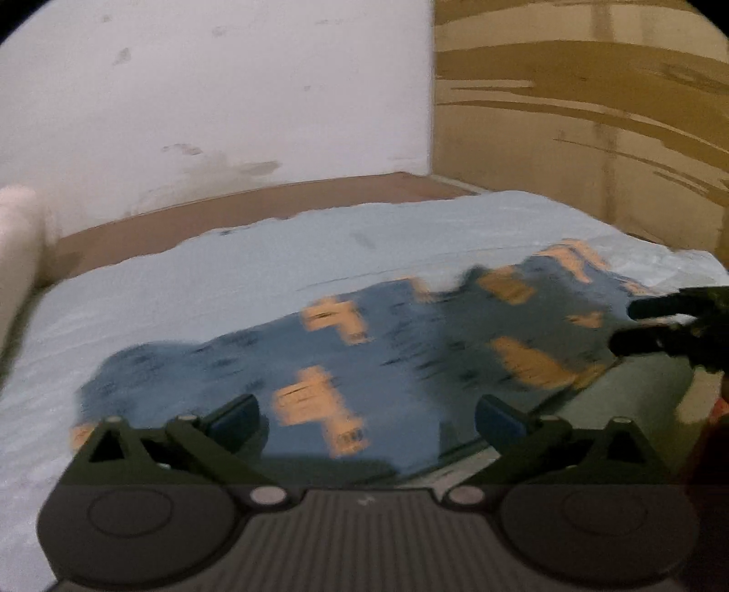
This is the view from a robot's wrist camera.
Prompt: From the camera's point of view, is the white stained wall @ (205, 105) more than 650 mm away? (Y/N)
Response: Y

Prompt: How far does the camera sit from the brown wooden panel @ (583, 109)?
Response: ~715 mm

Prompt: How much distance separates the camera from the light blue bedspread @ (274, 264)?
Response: ~463 mm

